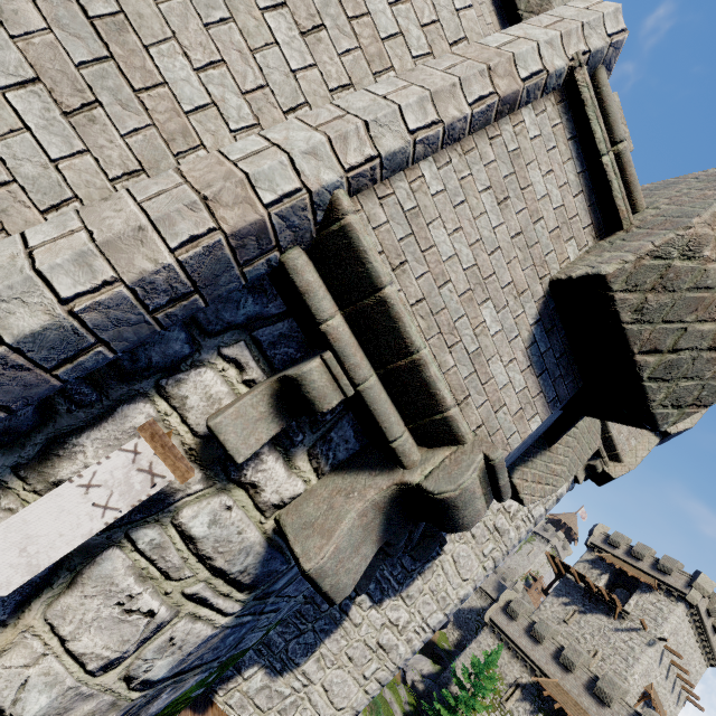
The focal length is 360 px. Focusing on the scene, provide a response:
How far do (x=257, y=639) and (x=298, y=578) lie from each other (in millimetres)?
1590

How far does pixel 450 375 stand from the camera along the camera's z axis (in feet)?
8.03

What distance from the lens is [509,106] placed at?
240 centimetres

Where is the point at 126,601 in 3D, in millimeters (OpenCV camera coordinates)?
(-1403, 1478, 2174)

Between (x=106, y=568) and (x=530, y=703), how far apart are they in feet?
140

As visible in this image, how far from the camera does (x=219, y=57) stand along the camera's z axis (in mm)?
2150

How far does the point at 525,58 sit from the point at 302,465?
3.12 metres

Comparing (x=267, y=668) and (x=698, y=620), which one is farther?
(x=698, y=620)

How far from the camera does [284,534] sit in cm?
235

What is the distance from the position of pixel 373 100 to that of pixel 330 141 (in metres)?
0.46

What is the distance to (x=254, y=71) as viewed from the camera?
2.23 metres

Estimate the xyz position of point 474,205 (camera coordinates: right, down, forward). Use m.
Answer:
(0.78, -1.02, 2.40)

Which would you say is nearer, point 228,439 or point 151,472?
point 151,472

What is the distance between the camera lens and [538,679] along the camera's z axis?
99.2 ft

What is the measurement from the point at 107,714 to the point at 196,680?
130 centimetres

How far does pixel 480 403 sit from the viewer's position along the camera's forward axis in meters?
2.58

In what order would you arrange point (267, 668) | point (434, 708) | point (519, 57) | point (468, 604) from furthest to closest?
point (468, 604)
point (434, 708)
point (267, 668)
point (519, 57)

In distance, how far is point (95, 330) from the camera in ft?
5.32

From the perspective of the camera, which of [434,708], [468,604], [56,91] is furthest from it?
[468,604]

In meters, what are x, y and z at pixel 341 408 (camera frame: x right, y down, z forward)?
(-0.12, 0.37, 2.63)

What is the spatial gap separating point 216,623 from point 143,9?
388 cm

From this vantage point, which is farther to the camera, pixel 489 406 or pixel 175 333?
pixel 489 406

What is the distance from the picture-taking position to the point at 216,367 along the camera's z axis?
229cm
